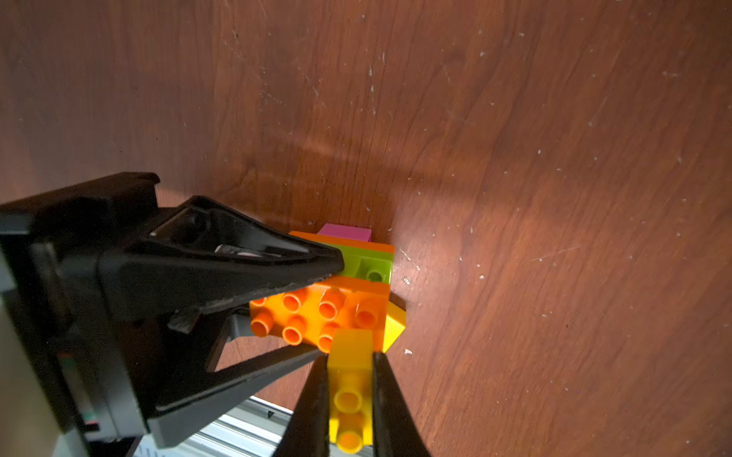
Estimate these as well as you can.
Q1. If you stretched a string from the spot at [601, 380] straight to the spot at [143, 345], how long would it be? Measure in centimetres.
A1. 25.4

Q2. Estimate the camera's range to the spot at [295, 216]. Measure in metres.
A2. 0.174

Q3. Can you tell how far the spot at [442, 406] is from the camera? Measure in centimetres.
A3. 20.0

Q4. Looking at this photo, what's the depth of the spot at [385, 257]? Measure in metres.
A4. 0.130

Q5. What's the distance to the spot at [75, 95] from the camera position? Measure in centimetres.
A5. 18.0

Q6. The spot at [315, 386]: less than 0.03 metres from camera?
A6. no

